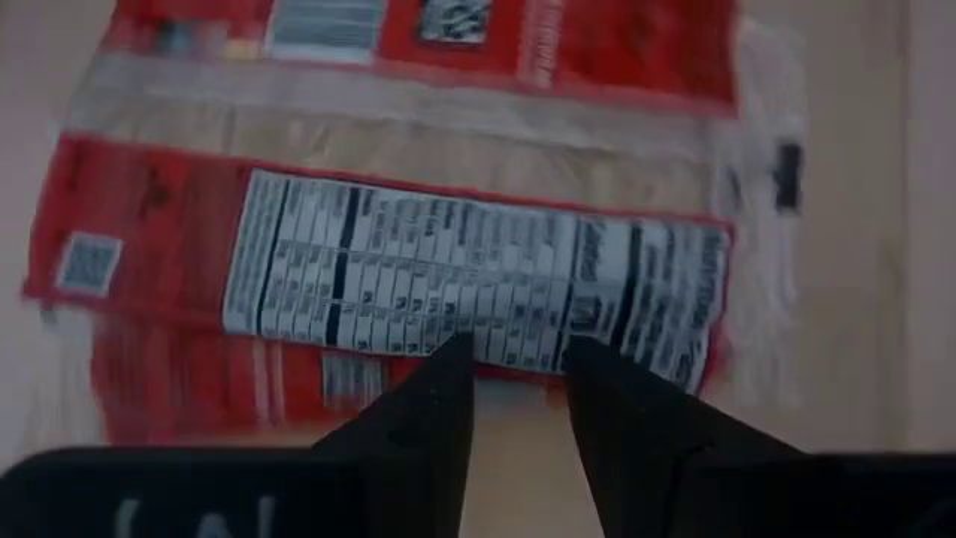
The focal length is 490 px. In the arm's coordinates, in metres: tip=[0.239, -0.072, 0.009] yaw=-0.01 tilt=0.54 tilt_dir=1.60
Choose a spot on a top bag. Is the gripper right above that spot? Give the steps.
Top bag: pixel (465, 284)
Going straight down, the gripper lands at: (526, 358)
Offset right in the image ≈ -0.014 m
Offset up in the image ≈ 0.017 m
Image right, in the arm's axes = (cos(yaw), sin(yaw)) = (cos(-0.01), sin(-0.01)) = (1.000, -0.010)
Image up, in the arm's axes = (-sin(yaw), cos(yaw)) = (0.010, 1.000)
Move = offset right × image right + offset up × image up = -0.014 × (1.000, -0.010) + 0.017 × (0.010, 1.000) = (-0.014, 0.017) m
New position = tip + move = (0.239, -0.072) + (-0.014, 0.017) = (0.225, -0.055) m
Length of the move = √((-0.014)² + 0.017²) = 0.022 m
Lined up (within 0.02 m)? 0.022 ≥ 0.02, so no
